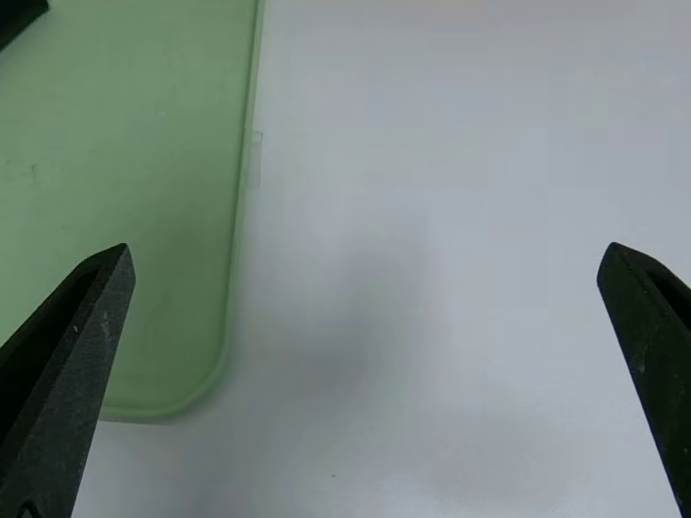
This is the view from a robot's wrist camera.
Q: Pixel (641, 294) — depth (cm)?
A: 10.5 centimetres
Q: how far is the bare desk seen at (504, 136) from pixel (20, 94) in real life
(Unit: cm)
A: 24.5 centimetres
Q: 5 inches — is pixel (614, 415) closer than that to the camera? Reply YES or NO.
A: NO
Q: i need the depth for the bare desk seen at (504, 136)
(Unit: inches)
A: 11.9 inches
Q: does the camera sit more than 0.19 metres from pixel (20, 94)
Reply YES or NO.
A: YES
